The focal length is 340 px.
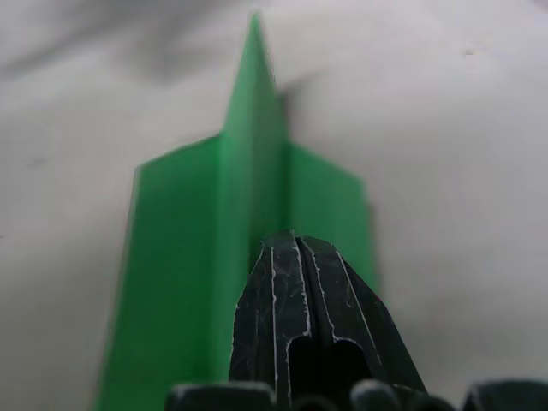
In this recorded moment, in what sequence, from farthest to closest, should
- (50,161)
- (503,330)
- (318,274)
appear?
(50,161) → (503,330) → (318,274)

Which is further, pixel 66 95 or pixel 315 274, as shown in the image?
pixel 66 95

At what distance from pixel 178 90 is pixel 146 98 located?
1.6 centimetres

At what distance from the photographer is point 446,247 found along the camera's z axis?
111 mm

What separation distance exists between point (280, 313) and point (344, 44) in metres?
0.142

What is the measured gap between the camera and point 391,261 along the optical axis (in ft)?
0.363

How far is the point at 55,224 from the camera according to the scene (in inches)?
5.10

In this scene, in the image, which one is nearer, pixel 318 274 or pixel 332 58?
pixel 318 274

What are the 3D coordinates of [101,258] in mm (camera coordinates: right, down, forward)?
(-64, 20, 123)

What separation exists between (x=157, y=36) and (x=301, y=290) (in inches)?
6.66

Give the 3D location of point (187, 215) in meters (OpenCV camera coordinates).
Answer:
(-0.032, 0.004, 0.123)

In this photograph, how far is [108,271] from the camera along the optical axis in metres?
0.120

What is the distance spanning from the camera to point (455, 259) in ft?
0.358

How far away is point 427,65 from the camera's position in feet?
0.498

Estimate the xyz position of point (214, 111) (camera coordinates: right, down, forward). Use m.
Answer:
(-0.027, -0.041, 0.149)

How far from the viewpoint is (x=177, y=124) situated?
5.87 inches

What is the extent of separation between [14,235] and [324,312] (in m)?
0.129

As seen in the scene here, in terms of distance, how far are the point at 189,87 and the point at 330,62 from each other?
0.067 meters

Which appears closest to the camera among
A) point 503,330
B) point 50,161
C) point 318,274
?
point 318,274

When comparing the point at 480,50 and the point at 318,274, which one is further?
the point at 480,50

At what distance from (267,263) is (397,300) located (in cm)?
5.4

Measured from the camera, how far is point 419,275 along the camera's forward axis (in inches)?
4.23

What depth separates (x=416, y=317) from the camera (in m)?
0.102
